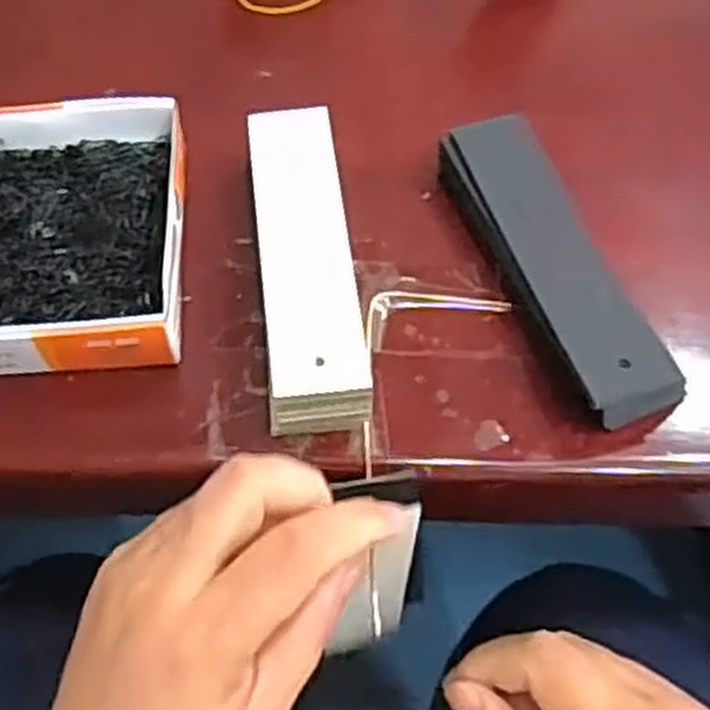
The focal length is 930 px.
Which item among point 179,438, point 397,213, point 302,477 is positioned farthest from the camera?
point 397,213

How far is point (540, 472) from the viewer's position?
0.329 m

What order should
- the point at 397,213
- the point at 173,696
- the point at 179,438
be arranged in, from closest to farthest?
the point at 173,696, the point at 179,438, the point at 397,213

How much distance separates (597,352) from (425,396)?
6.0 centimetres

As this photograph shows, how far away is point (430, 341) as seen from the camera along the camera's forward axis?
1.157 feet

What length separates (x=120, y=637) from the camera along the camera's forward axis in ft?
0.925

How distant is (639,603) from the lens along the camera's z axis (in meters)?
0.537

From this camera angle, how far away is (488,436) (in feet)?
1.098

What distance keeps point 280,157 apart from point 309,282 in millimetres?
59

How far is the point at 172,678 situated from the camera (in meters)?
0.268

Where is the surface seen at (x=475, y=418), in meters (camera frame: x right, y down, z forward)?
(0.041, 0.021, 0.339)

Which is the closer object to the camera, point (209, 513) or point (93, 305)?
point (209, 513)

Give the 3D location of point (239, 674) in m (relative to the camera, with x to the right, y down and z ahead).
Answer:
(-0.033, 0.088, 0.273)

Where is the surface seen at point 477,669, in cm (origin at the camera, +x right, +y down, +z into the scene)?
(3.9, 10.2, 33.2)

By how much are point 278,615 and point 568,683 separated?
9.6cm

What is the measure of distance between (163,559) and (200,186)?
0.165m

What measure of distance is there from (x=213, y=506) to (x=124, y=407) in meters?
0.078

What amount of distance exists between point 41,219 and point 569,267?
20.5 cm

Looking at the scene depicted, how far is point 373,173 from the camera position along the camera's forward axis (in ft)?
1.262

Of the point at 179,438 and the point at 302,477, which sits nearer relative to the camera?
the point at 302,477

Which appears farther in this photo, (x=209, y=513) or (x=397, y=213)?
(x=397, y=213)

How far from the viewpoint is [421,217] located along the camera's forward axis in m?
0.377

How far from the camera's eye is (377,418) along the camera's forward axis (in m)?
0.335
